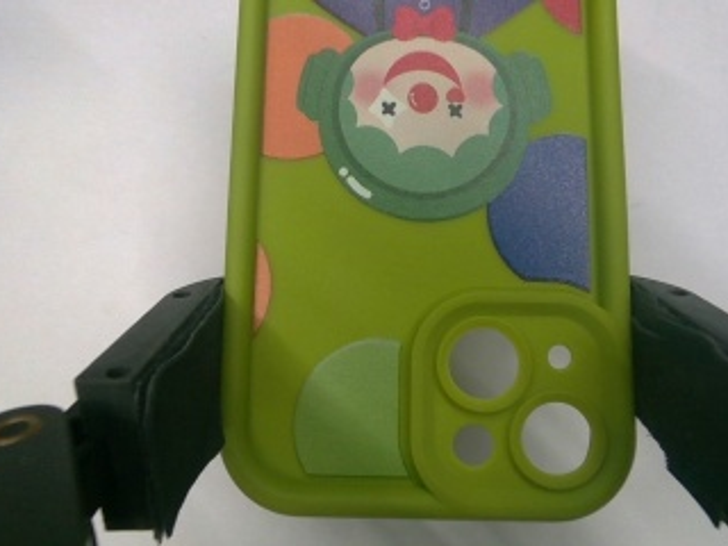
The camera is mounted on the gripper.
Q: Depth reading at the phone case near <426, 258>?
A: 8.9 centimeters.
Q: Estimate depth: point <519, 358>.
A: 8.6 centimeters.
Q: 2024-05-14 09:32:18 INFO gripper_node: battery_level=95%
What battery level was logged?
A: The logged battery level was 95%.
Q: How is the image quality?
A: The image is a bit soft and grainy, but the main details are still clear.
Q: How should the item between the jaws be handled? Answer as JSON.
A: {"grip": "hold by the side edges", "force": "gentle, to avoid bending it", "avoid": "scraping the printed design"}
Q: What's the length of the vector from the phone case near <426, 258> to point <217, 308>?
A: 3.8 centimeters.
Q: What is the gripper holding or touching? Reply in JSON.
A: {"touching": "green phone case"}
